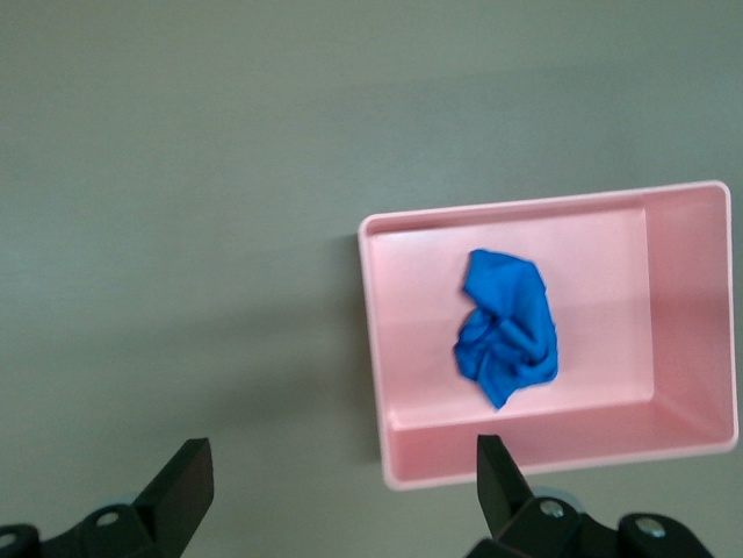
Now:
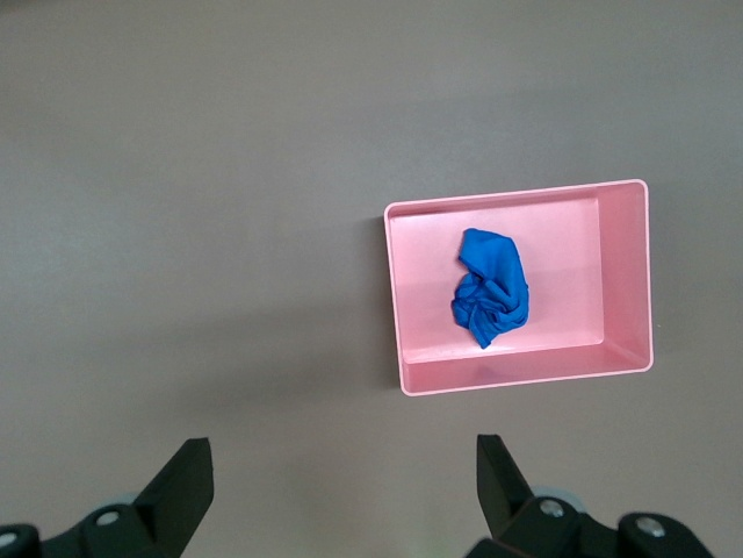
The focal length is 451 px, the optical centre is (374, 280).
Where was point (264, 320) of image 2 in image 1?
[201, 373]
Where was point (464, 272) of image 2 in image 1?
[471, 308]
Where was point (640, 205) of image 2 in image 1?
[716, 216]
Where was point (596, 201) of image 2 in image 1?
[642, 213]
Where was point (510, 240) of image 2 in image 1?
[532, 265]
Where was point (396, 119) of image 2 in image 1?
[378, 103]
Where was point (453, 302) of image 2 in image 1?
[456, 348]
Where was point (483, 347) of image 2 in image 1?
[497, 407]
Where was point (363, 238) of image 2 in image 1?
[335, 263]
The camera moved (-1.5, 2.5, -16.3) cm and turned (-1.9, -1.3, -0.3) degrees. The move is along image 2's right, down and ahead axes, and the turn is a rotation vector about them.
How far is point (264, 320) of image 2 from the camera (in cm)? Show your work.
In image 1: (201, 373)
Lens distortion: small
Without the rotation = (201, 373) rotated by (1.9, 1.3, 0.3) degrees = (213, 356)
Shift in x = 213 − 264 = -51 px
Pixels from centre = 213 − 374 = -161 px
Depth = (focal length × move right − pixels from centre × move ahead) / shift = (451 × (-1.5) − (-161) × (-16.3)) / (-51) = (-676.5 − 2624.3) / (-51) = -3300.8 / (-51) = 64.7 cm
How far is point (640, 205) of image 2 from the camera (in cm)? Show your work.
In image 1: (716, 216)
Lens distortion: small
Without the rotation = (716, 216) rotated by (1.9, 1.3, 0.3) degrees = (735, 201)
Shift in x = 735 − 640 = 95 px
Pixels from centre = 735 − 374 = 361 px
Depth = (focal length × move right − pixels from centre × move ahead) / shift = (451 × (-1.5) − 361 × (-16.3)) / 95 = (-676.5 − (-5884.3)) / 95 = 5207.8 / 95 = 54.8 cm
